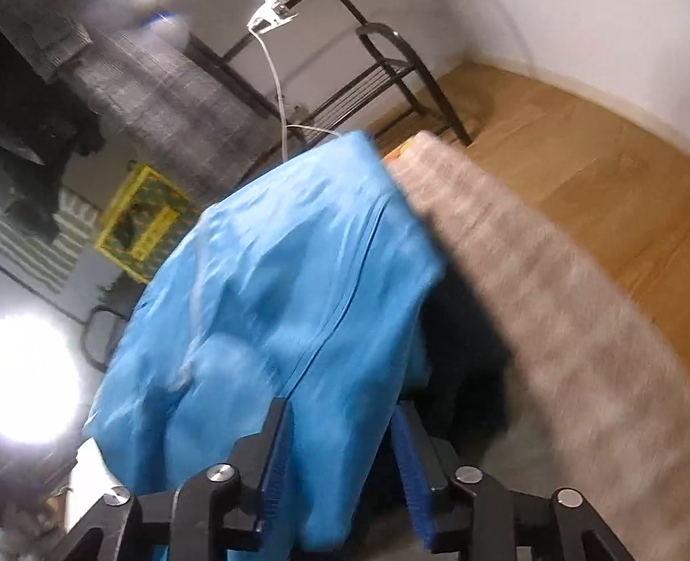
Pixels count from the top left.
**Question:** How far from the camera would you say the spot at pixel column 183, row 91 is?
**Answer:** Around 65 cm.

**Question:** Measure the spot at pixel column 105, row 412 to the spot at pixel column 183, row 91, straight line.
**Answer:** About 71 cm.

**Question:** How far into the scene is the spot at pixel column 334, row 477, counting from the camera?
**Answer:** It's 11 cm away.

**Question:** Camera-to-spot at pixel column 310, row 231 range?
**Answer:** Estimated at 19 cm.

